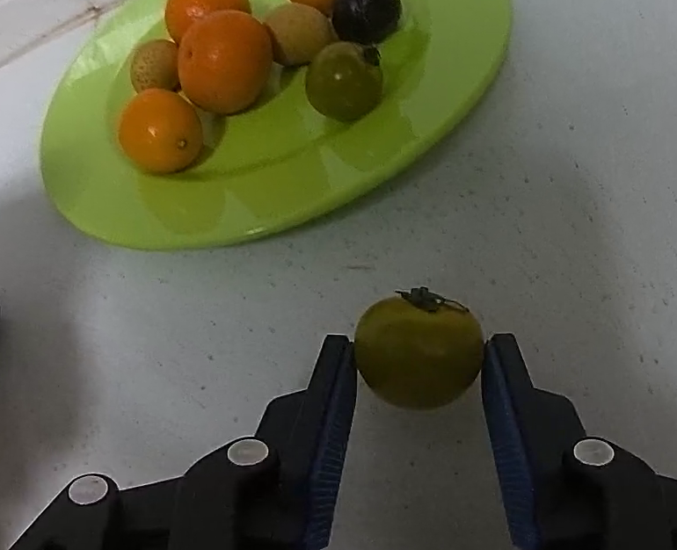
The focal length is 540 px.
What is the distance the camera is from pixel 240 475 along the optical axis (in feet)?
0.260

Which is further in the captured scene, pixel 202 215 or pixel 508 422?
pixel 202 215

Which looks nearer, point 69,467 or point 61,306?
point 69,467

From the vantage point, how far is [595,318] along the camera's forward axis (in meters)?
0.138

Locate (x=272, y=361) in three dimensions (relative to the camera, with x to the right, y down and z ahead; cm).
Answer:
(-2.0, 2.6, 15.9)

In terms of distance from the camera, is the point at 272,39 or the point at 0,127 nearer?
the point at 272,39

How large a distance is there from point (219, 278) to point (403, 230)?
0.063 m

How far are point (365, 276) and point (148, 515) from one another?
10.3cm

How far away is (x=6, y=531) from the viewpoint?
152 millimetres

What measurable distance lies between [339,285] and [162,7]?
7.94 inches

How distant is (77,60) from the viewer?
24.9cm

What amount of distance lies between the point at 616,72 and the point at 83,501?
0.213 meters

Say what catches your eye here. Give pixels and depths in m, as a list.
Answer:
- green plate [455, 75]: 0.173 m
- green stemmed fruit [419, 348]: 0.113 m

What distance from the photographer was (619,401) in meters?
0.125

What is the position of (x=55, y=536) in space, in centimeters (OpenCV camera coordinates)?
(-4.2, 3.9, 6.5)

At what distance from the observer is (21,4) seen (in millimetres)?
302

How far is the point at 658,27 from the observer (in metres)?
0.184

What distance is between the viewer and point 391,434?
139 mm
